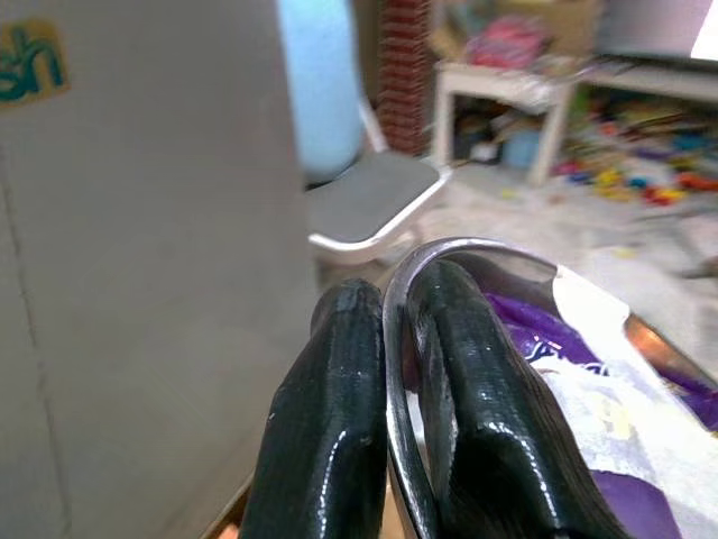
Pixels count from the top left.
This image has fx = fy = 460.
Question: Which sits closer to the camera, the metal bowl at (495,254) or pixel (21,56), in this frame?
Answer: The metal bowl at (495,254), by the look of it.

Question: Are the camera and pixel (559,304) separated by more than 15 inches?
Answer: No.

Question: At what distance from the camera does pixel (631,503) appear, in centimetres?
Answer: The depth is 11.3 centimetres.

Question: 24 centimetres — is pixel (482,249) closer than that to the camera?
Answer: Yes.

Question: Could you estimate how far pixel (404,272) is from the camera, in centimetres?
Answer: Around 10.8 centimetres.

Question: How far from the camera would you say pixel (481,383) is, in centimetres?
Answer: 6.1 centimetres, roughly.

